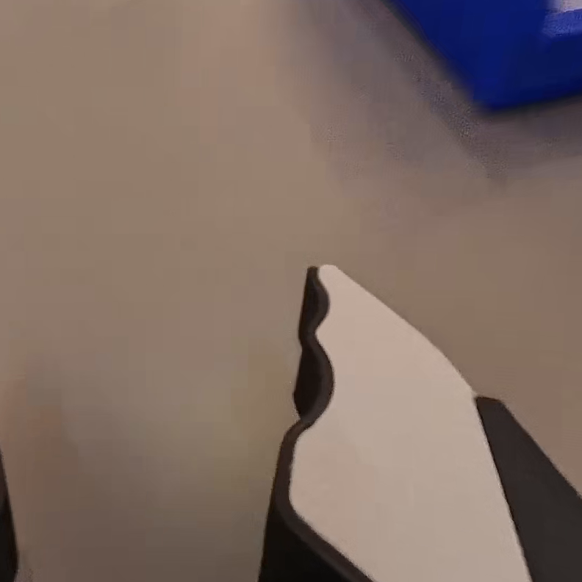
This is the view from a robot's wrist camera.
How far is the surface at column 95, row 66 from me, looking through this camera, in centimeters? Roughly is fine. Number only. 32
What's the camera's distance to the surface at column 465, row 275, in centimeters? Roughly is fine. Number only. 26
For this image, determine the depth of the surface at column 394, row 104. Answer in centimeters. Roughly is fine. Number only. 32
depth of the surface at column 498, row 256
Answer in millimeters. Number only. 265
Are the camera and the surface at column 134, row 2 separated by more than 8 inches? yep
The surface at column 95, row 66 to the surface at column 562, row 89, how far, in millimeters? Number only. 232
